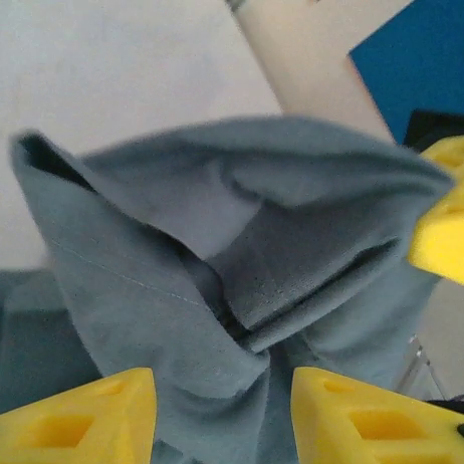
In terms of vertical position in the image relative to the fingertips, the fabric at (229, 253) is further up.
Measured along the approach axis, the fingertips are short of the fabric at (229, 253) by 0.056m.
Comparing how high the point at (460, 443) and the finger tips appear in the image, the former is lower.
